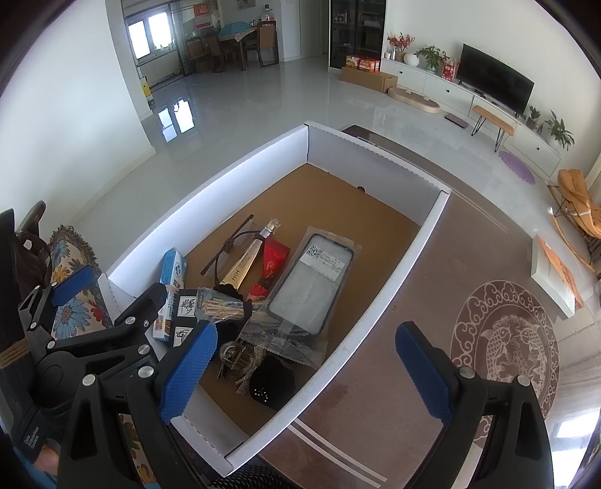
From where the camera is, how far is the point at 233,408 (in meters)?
0.252

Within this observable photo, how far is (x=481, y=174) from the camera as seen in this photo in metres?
1.374

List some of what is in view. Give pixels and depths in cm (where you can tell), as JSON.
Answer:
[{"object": "blue-and-white carton", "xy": [171, 286], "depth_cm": 31.6}, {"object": "carp-patterned mat", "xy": [507, 346]}, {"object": "buckle", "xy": [237, 356], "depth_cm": 25.6}, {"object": "gold tube", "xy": [244, 261], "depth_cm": 36.4}, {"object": "red packet", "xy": [272, 263], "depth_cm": 34.7}, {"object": "bagged phone case", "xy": [312, 282], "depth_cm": 31.5}]

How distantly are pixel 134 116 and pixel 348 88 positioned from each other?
225.9cm

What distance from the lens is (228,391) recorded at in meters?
0.265

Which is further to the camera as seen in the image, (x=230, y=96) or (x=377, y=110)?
(x=230, y=96)

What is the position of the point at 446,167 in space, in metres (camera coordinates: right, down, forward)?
(1.065, -0.671, 1.393)

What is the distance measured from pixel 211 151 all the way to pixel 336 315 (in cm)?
164.4

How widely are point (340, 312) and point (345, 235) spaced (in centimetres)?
13.7

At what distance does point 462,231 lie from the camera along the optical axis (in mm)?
391

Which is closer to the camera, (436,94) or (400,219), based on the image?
(400,219)

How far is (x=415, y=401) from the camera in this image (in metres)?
0.245

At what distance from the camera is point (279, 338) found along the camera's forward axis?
253 mm

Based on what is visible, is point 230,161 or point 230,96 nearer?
point 230,161

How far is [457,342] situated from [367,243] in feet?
0.742

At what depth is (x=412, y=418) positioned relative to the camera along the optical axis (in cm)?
23.2

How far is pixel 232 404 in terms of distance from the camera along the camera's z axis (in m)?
0.255

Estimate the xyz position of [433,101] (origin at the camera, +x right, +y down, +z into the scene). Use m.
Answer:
(1.518, -1.824, 1.932)
